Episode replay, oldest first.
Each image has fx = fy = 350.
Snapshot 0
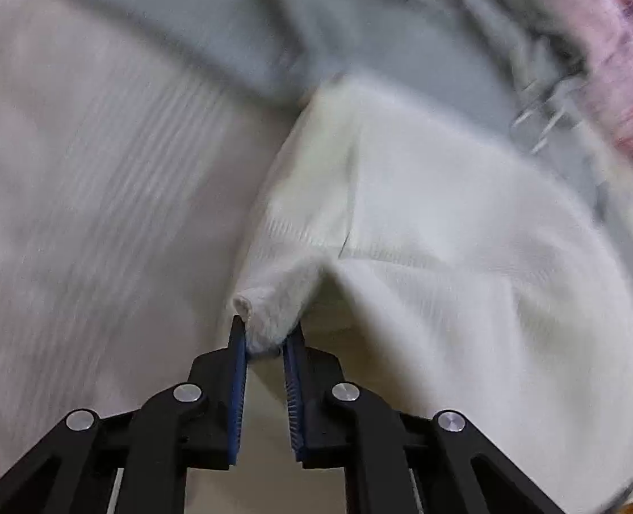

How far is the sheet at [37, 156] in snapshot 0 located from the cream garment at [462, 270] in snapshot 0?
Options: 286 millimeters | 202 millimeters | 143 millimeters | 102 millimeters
286 millimeters
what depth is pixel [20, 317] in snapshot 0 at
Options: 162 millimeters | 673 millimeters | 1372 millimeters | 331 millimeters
162 millimeters
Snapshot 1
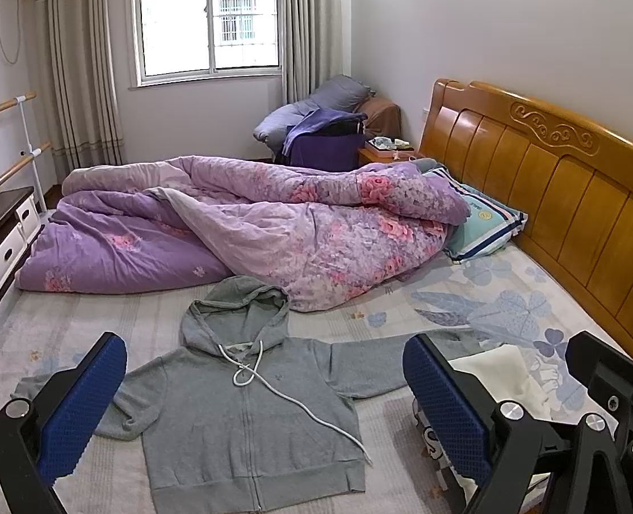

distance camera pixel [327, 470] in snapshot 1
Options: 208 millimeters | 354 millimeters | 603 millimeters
603 millimeters
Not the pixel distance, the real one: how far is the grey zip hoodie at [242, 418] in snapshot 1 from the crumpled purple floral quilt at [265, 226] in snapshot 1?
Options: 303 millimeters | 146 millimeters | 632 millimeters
632 millimeters
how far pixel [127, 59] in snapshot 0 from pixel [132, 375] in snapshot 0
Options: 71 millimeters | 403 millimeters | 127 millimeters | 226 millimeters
226 millimeters
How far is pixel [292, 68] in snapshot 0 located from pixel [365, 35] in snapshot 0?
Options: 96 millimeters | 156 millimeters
96 millimeters
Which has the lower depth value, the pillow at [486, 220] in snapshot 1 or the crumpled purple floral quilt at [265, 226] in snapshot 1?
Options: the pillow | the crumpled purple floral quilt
the crumpled purple floral quilt
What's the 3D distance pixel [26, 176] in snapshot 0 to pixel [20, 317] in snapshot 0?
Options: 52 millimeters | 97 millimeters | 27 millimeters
97 millimeters
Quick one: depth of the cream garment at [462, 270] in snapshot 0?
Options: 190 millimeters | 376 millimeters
190 millimeters
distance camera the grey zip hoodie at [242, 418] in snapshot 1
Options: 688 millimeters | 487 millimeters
688 millimeters
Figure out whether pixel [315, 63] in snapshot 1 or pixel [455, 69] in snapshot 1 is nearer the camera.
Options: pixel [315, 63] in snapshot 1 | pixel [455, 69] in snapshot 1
pixel [455, 69] in snapshot 1
